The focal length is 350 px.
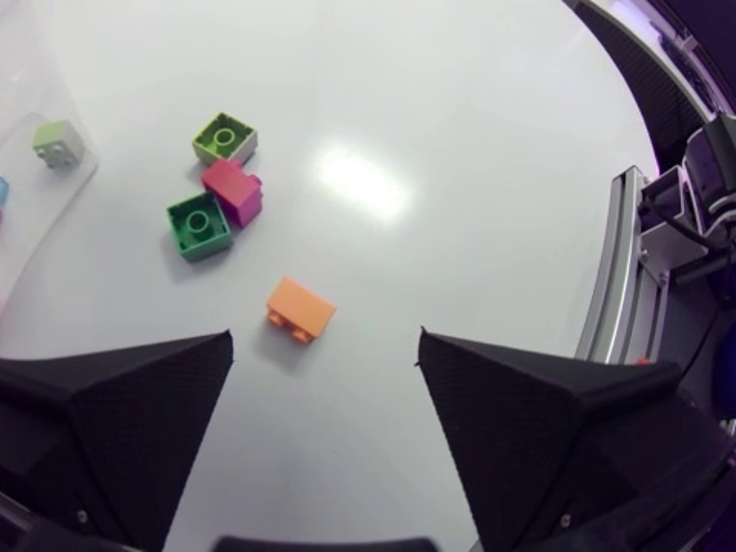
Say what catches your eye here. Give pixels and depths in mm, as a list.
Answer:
- small orange brick [301, 308]: 174 mm

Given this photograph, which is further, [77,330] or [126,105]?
[126,105]

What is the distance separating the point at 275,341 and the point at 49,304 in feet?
0.53

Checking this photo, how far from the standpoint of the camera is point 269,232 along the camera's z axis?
210mm

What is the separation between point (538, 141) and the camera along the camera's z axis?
29.1 cm

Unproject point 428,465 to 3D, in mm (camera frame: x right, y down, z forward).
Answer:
(42, 122, 199)

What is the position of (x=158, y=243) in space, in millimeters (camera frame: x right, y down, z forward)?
(-132, -19, 191)

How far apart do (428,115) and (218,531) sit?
340 mm

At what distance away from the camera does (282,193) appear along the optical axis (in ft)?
0.72

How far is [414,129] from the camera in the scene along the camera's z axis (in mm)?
256

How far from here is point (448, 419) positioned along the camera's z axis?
0.300 feet

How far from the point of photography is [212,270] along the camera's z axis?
7.72 inches

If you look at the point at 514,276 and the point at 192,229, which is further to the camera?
the point at 514,276

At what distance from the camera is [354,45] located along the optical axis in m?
0.27

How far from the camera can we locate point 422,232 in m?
0.23

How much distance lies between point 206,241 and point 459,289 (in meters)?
0.17

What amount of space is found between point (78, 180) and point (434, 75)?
1.029ft

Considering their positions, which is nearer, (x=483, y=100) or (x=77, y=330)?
(x=77, y=330)
